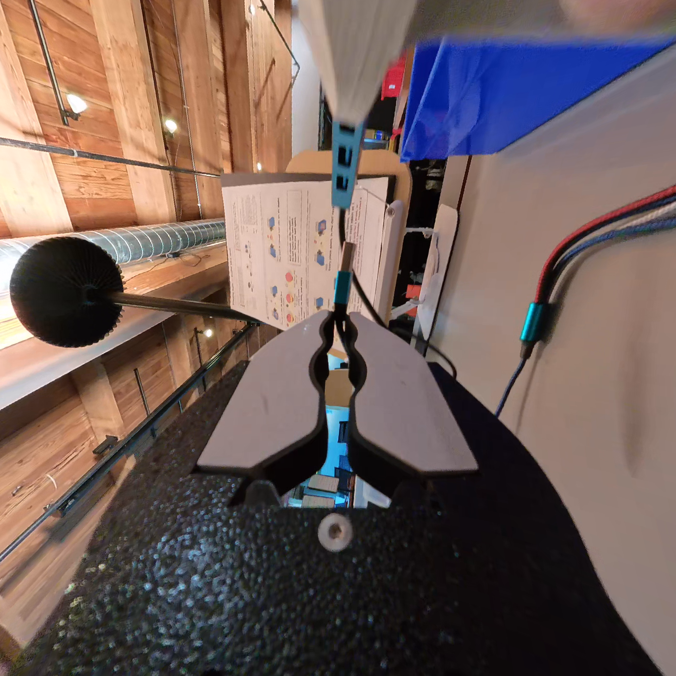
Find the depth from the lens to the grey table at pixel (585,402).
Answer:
5.9 inches
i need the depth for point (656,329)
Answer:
4.7 inches
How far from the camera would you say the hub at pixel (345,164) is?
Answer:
4.3 inches
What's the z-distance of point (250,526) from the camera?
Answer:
1.9 inches
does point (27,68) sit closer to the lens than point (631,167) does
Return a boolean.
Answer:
False
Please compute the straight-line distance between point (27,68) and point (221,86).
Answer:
123.0 inches
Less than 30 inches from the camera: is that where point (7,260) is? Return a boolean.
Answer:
False
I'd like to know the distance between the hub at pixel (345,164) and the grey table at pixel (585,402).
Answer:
6.6 inches
